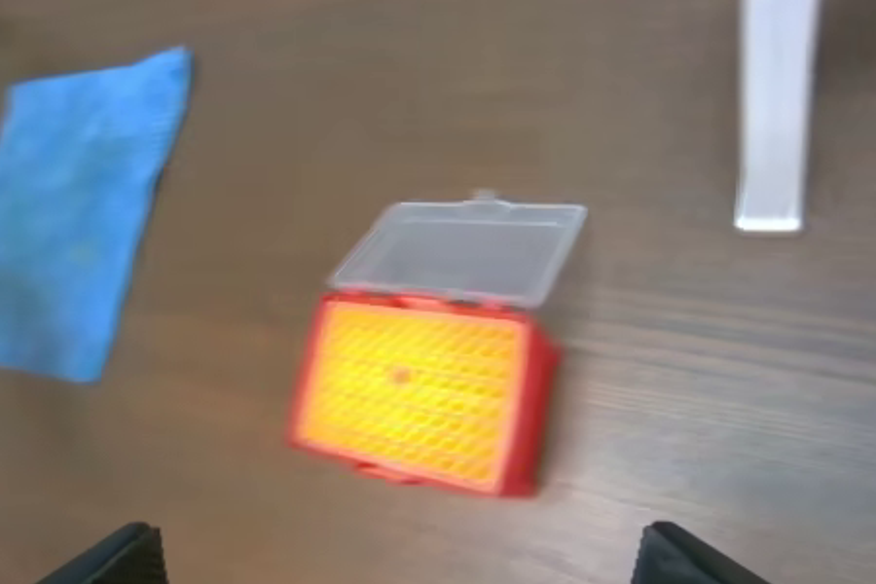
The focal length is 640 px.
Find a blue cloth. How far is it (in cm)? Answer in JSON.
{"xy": [26, 314], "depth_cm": 59.3}
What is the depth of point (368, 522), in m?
0.373
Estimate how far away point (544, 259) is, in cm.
35.9
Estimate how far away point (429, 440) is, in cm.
30.2
